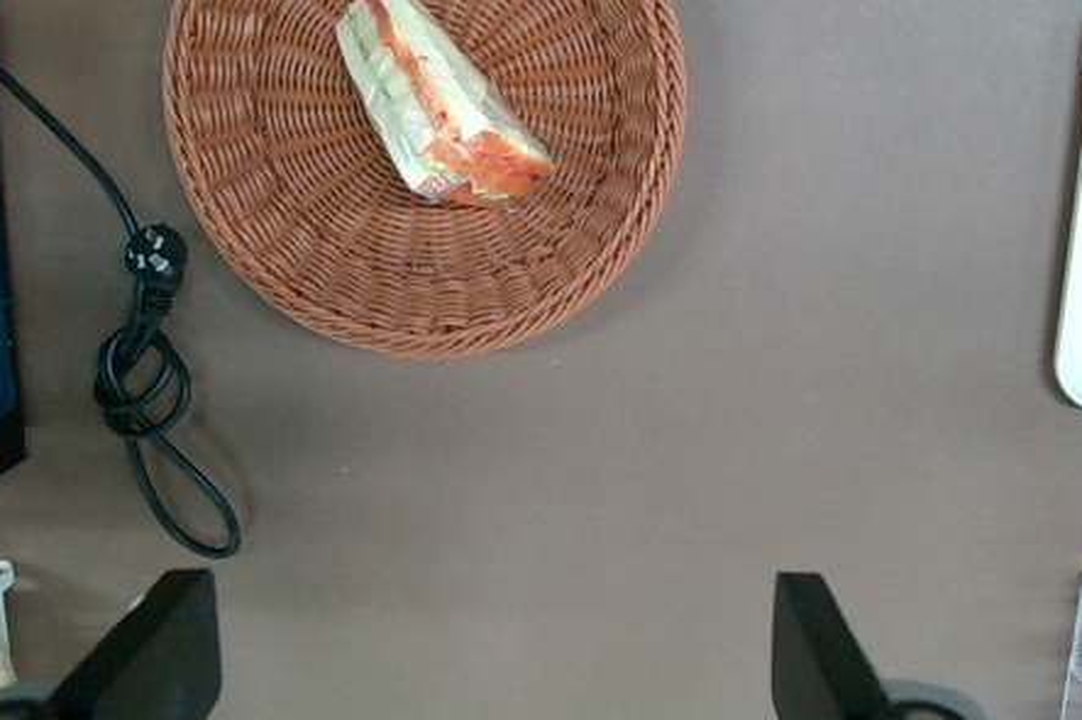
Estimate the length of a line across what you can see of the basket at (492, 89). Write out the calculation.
Real span ~ 28.8 cm
Edges: (164, 89), (685, 89)
Span in pixels = 685 - 164 = 521 px
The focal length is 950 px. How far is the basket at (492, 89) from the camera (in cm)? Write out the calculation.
Depth = focal length * real span / span in pixels = 950 * 28.8 / 521 = 52.5 cm
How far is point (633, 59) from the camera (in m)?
0.53
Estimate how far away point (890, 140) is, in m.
0.57
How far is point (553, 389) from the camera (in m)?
0.61
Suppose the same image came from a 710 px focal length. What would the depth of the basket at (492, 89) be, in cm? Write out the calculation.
Depth = focal length * real span / span in pixels = 710 * 28.8 / 521 = 39.2 cm
